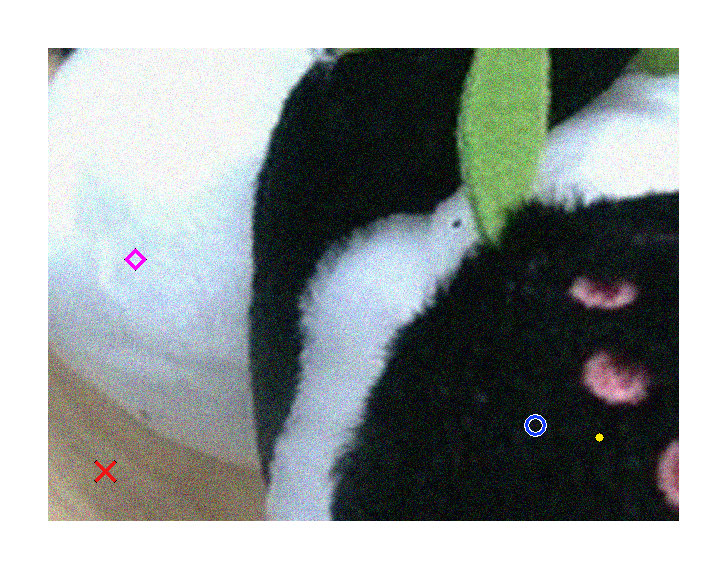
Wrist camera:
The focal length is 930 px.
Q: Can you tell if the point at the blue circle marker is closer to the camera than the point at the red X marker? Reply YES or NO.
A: YES.
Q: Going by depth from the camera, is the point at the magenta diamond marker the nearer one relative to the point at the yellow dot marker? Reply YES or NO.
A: NO.
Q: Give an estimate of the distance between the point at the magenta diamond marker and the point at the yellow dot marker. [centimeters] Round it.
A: 12 centimeters.
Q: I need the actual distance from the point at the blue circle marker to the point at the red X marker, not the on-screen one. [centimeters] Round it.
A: 21 centimeters.
